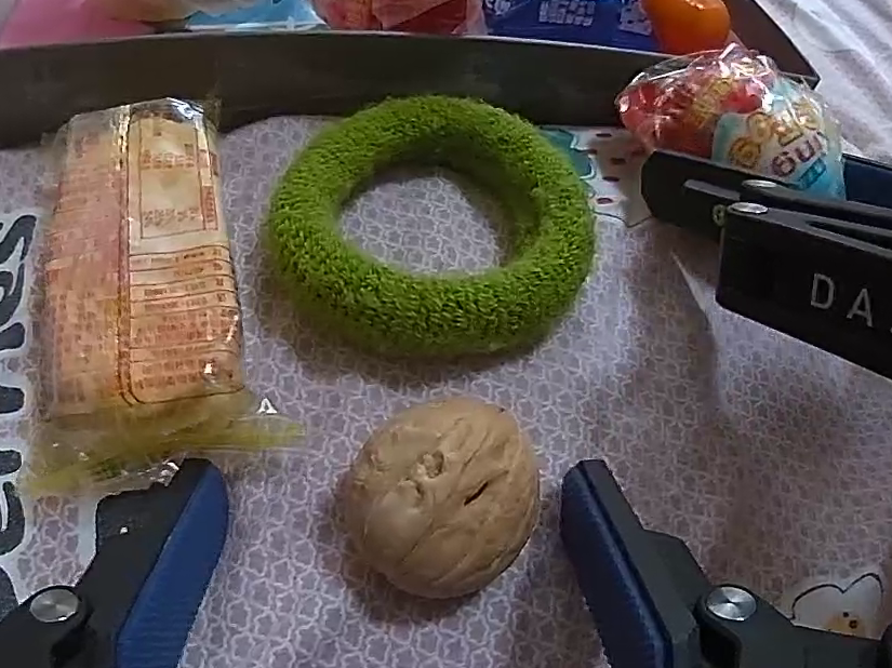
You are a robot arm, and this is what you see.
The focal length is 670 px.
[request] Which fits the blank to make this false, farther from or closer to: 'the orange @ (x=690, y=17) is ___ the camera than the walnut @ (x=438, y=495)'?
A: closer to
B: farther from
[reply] A
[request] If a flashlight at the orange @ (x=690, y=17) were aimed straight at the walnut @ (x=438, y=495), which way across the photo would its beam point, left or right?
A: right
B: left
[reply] B
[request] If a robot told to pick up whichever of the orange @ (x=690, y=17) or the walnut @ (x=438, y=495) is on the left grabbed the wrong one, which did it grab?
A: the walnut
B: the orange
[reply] B
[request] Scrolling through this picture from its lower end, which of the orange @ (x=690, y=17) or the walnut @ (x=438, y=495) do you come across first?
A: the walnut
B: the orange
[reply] A
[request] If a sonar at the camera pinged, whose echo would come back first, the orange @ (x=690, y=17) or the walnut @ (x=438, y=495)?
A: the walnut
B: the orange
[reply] A
